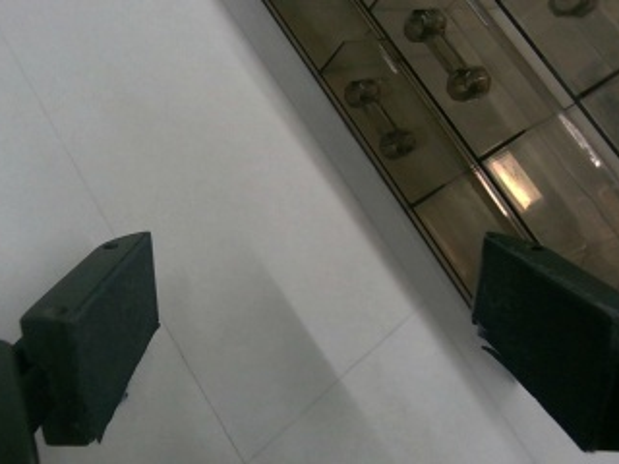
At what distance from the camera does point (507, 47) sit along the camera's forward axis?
13.5 centimetres

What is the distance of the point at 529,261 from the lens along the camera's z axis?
8.3cm

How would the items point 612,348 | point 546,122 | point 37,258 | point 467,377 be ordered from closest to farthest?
1. point 612,348
2. point 37,258
3. point 546,122
4. point 467,377

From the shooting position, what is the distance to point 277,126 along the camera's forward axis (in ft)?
0.53

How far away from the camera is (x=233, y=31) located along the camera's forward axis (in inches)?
6.79

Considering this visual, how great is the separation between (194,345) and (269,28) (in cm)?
14.5

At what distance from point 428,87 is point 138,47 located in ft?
0.34

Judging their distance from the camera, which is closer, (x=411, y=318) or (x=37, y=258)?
(x=37, y=258)

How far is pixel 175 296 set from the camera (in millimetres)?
112

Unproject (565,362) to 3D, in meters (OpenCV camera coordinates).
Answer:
(0.043, 0.022, 0.074)

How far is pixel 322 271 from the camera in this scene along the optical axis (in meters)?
0.14

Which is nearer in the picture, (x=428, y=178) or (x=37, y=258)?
(x=37, y=258)

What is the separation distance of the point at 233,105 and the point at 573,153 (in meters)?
0.11

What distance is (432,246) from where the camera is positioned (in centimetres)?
17.7

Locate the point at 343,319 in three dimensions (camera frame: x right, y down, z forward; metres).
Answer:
(0.011, 0.029, 0.139)

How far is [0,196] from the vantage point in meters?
0.10

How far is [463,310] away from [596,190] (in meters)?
0.06
